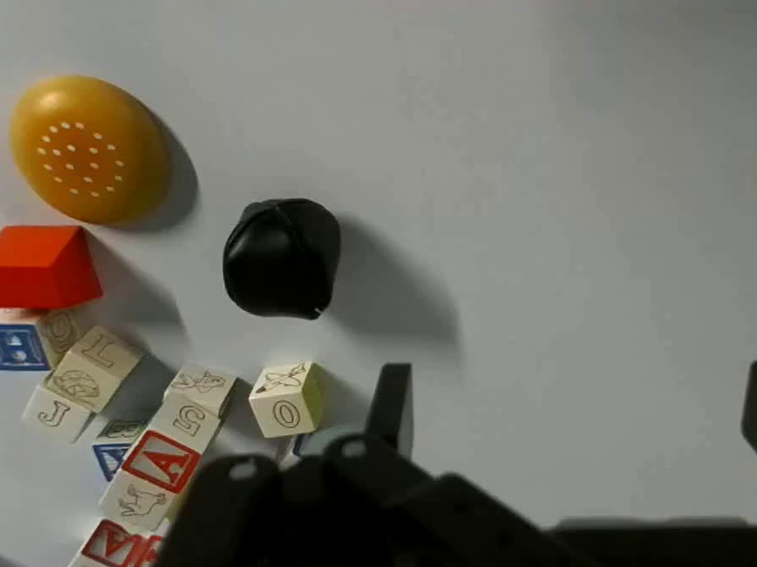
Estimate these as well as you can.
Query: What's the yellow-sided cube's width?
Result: Just about 3.9cm.
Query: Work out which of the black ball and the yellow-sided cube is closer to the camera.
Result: Looks like the black ball.
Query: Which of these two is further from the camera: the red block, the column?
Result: The column, it's more distant.
